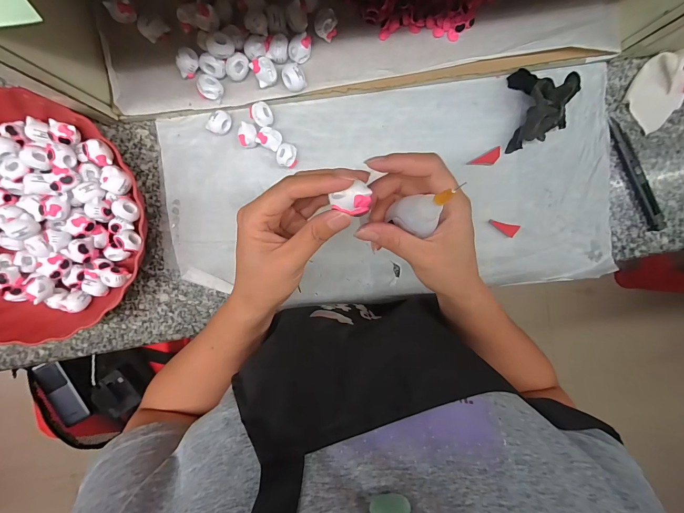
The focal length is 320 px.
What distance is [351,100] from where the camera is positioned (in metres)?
0.35

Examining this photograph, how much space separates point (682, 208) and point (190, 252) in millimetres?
588

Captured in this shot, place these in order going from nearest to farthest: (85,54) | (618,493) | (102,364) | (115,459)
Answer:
(618,493)
(115,459)
(85,54)
(102,364)

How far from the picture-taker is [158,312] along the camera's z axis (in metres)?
0.37

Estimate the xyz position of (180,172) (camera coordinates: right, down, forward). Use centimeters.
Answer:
(-17.7, -9.3, 34.7)

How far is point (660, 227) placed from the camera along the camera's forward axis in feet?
1.24

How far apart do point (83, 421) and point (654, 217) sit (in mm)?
971

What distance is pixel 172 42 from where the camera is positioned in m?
0.32

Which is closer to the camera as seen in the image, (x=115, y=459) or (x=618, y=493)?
(x=618, y=493)

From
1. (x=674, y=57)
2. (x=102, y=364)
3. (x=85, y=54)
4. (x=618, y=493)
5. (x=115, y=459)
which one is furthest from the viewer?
(x=102, y=364)

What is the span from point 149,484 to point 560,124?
1.588 feet

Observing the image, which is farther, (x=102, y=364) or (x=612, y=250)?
(x=102, y=364)

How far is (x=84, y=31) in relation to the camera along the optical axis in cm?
29.1

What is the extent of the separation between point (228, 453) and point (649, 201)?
508 mm

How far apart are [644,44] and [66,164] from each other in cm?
60.7

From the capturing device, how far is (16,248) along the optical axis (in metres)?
0.34

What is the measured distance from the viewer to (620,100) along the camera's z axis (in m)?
0.36

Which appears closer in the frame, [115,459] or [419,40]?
[115,459]

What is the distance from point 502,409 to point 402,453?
7.5 cm

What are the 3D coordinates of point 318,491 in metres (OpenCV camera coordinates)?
(-0.013, 0.128, 0.171)

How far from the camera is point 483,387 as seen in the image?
0.717ft

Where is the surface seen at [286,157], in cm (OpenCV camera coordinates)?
(-5.9, -10.5, 33.5)

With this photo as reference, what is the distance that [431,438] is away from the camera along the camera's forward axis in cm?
19.2
